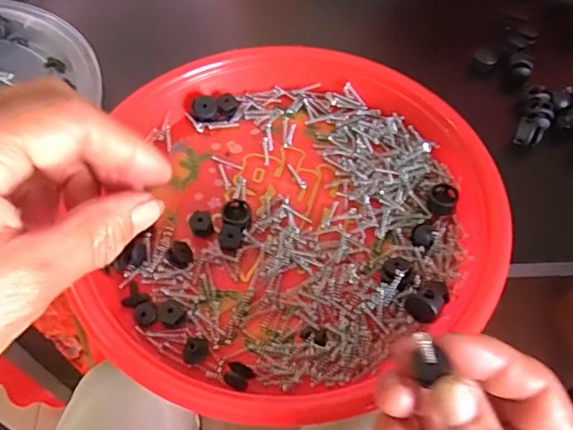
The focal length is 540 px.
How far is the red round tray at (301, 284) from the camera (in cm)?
31.1
